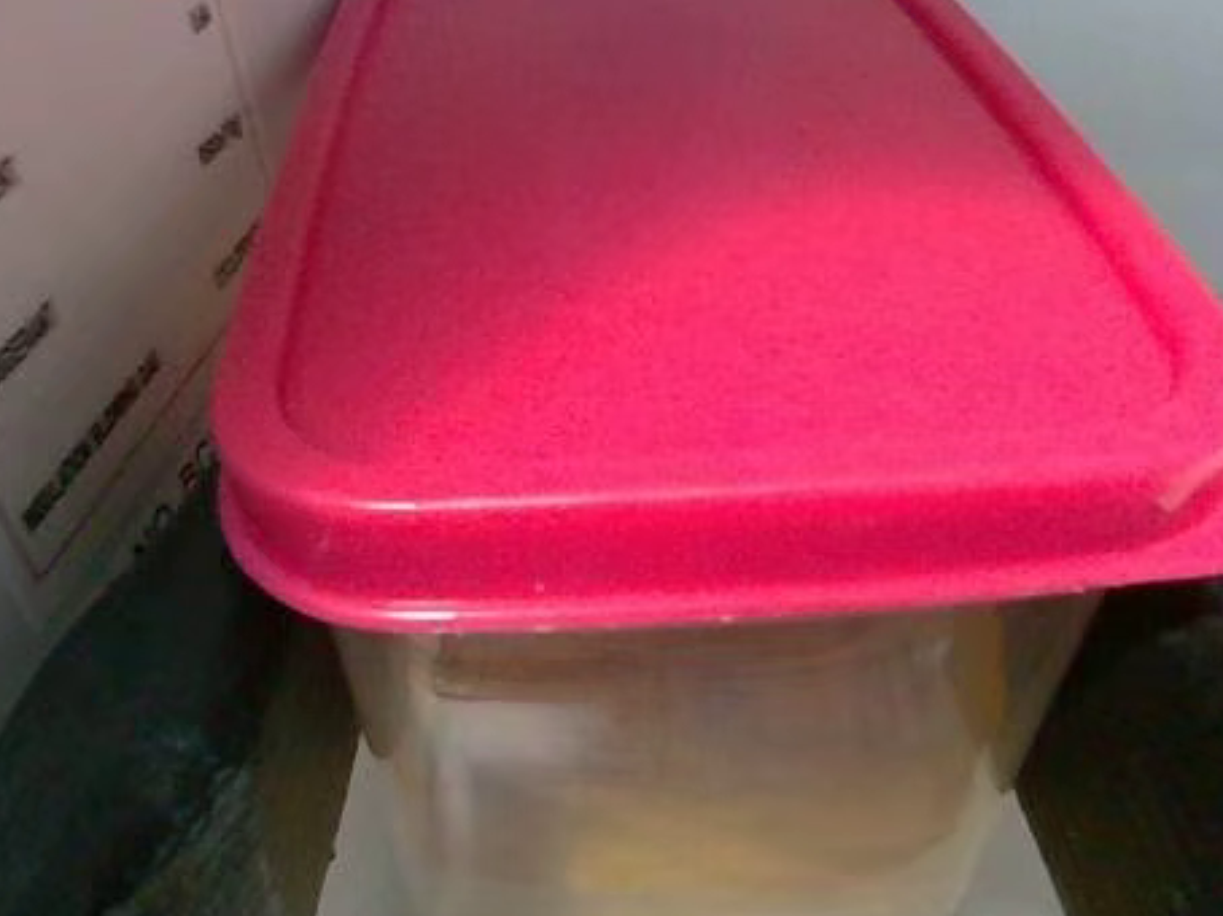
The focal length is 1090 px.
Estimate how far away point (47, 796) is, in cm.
5.7
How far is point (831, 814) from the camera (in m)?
0.081
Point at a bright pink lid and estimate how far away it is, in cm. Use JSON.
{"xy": [693, 286], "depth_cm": 6.7}
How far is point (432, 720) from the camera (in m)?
0.071
